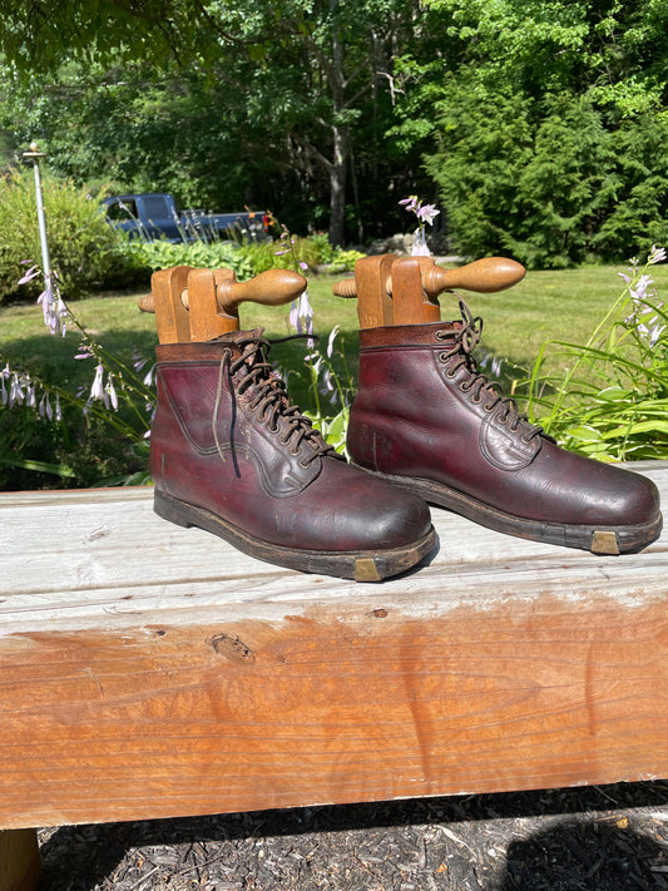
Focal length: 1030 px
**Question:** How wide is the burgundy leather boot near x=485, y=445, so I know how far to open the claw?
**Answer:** 11.6 cm

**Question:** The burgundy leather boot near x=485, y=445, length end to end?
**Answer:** 31.7 cm

